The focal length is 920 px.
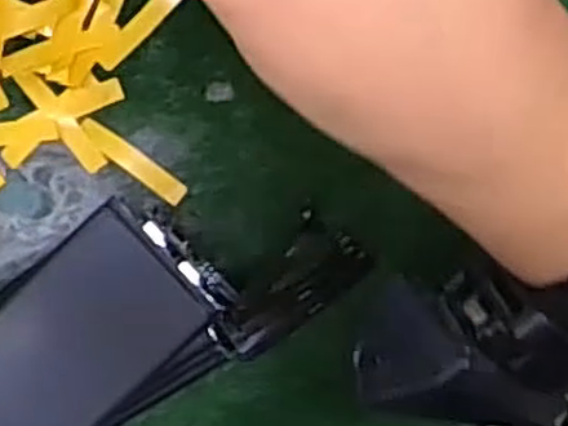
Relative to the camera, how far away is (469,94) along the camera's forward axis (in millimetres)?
177

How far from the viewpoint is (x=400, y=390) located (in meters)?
0.226

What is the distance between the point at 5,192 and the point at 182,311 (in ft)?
0.241

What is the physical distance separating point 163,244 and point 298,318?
0.060m

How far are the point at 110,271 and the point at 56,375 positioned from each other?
3.2 cm

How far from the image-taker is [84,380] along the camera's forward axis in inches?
9.62

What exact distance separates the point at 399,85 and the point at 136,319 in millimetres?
110

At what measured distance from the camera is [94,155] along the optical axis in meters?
0.285

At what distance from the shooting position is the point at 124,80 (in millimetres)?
290

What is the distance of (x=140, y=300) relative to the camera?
249mm

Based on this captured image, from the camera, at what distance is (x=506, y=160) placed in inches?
7.44

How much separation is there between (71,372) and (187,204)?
0.235 feet

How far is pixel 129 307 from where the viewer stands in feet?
0.814

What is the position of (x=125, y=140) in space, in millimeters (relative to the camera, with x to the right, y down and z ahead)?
(-50, -23, 288)

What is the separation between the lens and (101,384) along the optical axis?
24.5 centimetres

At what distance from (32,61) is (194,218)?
0.070 metres

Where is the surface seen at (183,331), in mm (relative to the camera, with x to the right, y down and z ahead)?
(-28, 32, 249)

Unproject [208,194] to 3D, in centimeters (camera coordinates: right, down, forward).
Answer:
(-2.4, -0.6, 29.4)
